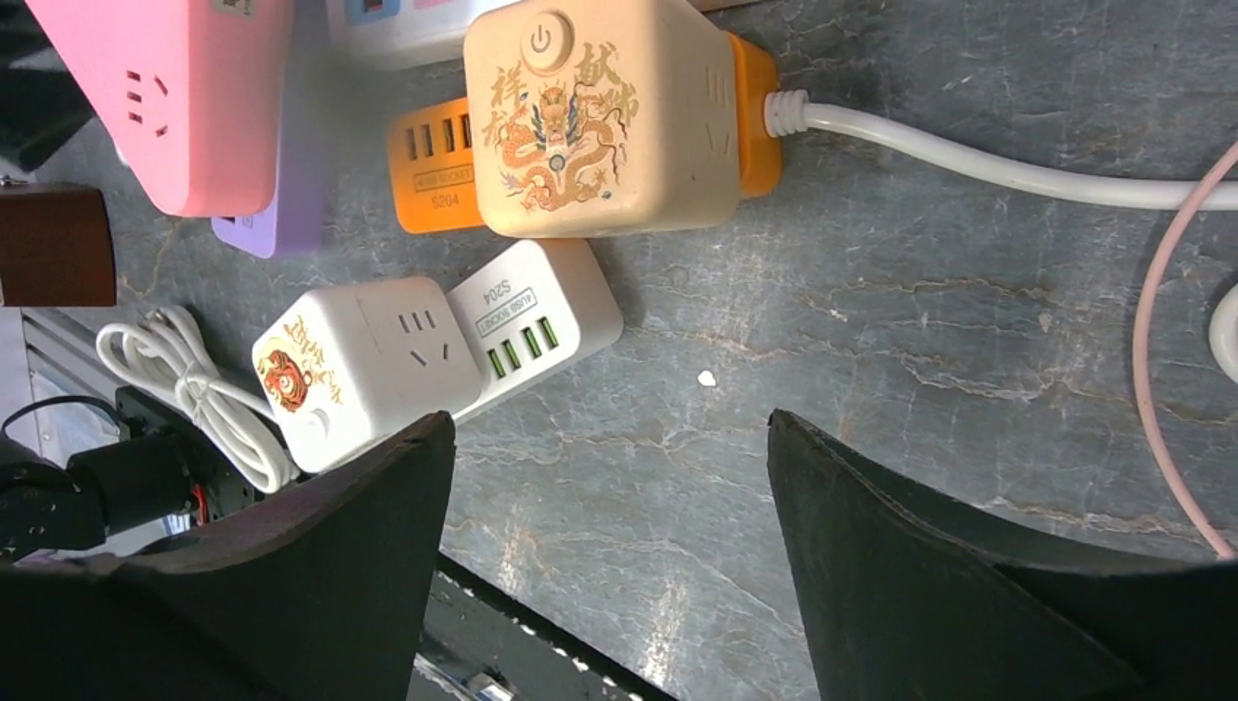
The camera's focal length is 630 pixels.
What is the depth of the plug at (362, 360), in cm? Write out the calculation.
Actual size ≈ 7.4 cm
Edges: (271, 402), (454, 319)
Size in pixels = √((454 - 271)² + (402 - 319)²) = 201 px
Depth = focal length · actual size / size in pixels = 630 · 7.4 / 201 = 23.2 cm
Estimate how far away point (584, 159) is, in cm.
14.9
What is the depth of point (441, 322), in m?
0.250
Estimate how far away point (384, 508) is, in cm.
10.4
